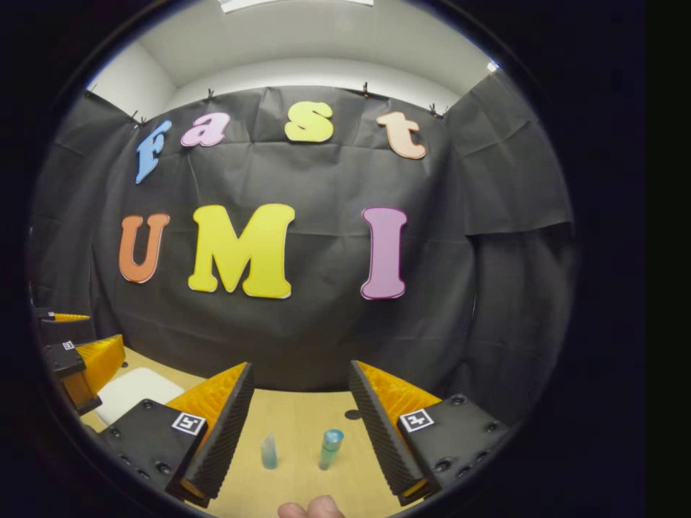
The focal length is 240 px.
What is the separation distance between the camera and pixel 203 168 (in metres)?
0.734

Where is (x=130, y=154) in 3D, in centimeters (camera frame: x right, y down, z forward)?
(-107.8, -70.5, 74.2)

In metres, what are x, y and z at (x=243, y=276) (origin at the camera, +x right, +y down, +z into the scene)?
(-0.330, 0.061, 0.719)

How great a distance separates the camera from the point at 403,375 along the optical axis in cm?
78.3

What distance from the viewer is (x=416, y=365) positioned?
79.5cm

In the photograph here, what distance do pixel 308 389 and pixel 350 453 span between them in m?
0.383

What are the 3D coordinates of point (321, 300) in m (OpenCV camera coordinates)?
(-0.074, 0.146, 0.734)

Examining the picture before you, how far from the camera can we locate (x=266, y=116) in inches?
30.07

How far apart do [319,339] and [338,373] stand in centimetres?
18.0

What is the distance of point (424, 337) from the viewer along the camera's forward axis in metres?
0.808

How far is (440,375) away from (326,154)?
3.551 ft

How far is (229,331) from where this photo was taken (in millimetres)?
694

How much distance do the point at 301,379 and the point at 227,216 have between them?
2.350 feet

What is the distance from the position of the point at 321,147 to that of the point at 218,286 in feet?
2.234

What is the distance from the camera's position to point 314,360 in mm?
742

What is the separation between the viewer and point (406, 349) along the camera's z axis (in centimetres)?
79.2

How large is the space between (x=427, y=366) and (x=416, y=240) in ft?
1.790

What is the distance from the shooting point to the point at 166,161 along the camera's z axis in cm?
74.8
